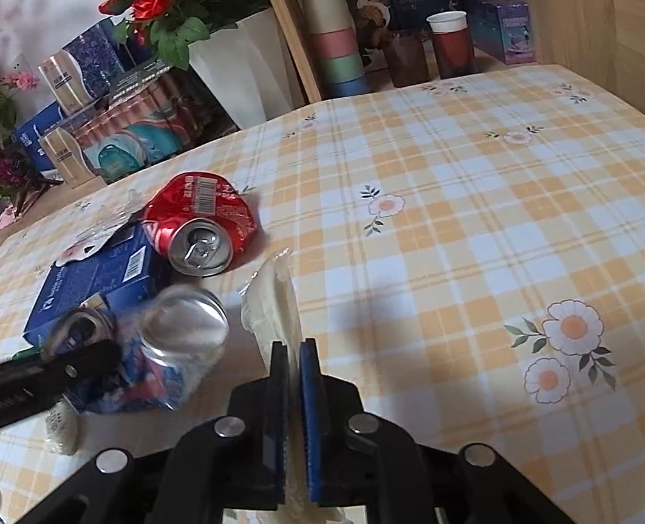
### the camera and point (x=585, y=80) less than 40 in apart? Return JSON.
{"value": true}

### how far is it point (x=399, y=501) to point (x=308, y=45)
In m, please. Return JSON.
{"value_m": 0.565}

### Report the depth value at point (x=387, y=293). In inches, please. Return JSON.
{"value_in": 9.3}

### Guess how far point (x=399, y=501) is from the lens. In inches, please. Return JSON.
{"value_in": 2.2}

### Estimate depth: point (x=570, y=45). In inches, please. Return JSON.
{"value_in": 16.5}

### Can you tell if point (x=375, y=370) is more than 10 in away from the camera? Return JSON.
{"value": false}

